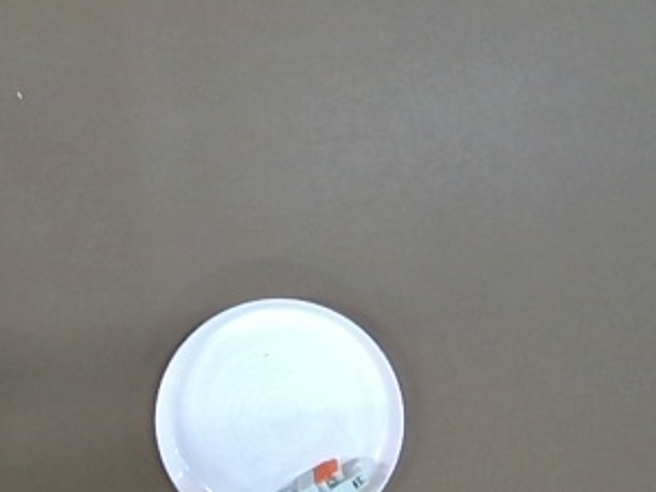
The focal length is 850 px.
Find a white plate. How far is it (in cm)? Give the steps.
Pixel: (277, 389)
Edge pixels: (156, 420), (402, 420)
Span in the image = 402 - 156 = 246 px
True span ~ 18.4 cm
Distance = focal length * true span / span in the image = 850 * 18.4 / 246 = 63.6 cm
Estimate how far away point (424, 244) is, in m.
0.63
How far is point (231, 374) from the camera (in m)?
0.64
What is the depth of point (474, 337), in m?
0.64
